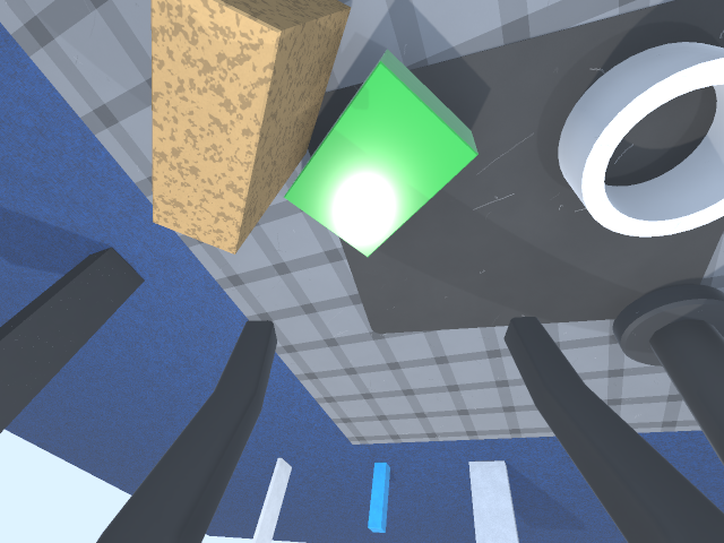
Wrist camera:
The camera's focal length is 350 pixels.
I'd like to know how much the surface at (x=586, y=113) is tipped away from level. 90°
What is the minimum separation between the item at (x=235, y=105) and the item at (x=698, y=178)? 15.2 centimetres
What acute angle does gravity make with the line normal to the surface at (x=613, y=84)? 90°
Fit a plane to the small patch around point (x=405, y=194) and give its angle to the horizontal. 0°
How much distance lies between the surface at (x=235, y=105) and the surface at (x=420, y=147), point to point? 11.9 centimetres
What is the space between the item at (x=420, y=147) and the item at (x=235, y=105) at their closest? 0.4 centimetres
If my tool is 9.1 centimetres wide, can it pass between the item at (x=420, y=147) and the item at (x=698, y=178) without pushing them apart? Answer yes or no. no
